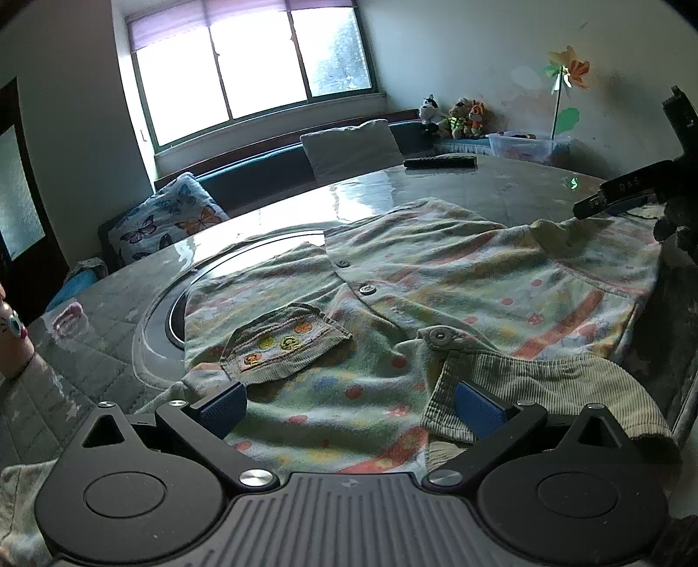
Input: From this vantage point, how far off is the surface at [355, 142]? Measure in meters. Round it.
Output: 1.79 m
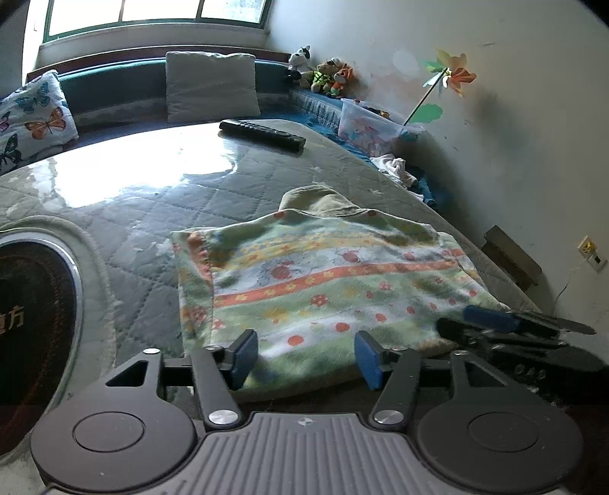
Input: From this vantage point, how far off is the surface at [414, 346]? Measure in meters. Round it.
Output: 0.20 m
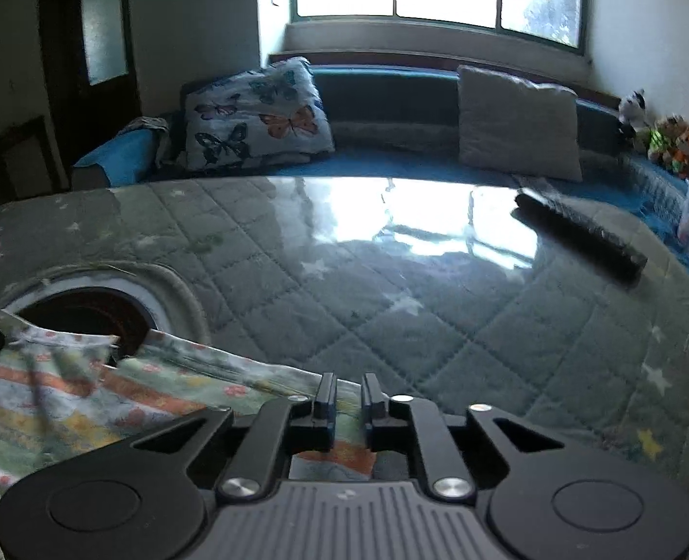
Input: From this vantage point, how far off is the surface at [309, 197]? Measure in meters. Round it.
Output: 0.37 m
